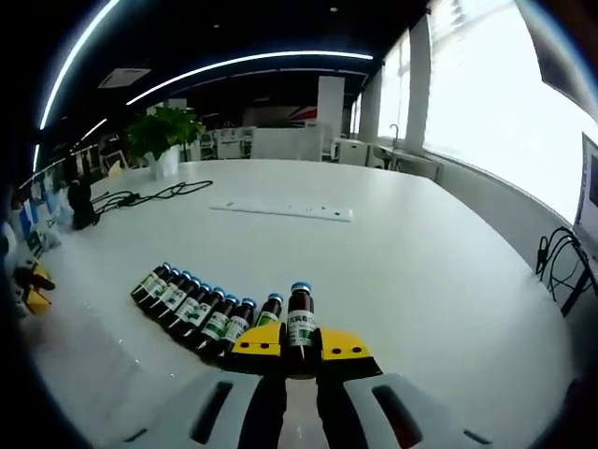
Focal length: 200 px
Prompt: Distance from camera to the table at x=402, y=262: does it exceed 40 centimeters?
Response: No

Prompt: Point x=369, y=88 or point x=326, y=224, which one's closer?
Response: That's point x=326, y=224.

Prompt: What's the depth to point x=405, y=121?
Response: That's 220.7 centimeters.

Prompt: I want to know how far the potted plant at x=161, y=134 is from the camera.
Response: It's about 54.1 centimeters away.

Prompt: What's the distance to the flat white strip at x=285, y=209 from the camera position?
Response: 39.7 centimeters from the camera.

